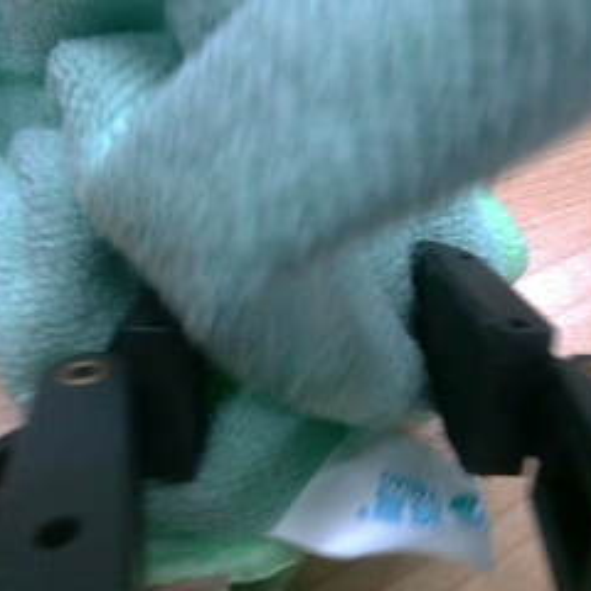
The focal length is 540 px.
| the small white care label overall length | 0.030 metres |
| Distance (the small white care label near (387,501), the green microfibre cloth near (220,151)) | 0.058 metres |
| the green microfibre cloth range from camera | 0.054 metres |
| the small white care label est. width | 0.018 metres |
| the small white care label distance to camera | 0.081 metres |
